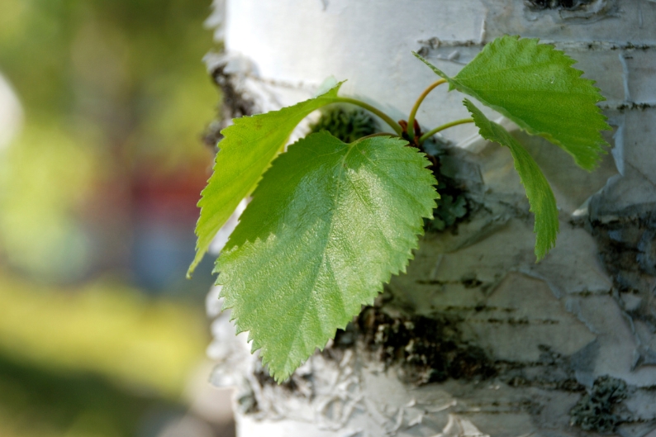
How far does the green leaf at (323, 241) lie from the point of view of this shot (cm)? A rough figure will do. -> 14 cm
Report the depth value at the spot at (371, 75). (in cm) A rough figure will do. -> 17 cm
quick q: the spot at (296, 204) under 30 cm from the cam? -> yes
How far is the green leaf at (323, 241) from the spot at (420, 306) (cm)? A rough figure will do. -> 4 cm
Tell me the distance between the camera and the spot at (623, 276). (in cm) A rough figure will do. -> 16 cm
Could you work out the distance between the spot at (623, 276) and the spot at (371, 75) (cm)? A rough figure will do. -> 7 cm
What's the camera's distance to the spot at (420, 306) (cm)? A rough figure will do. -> 17 cm
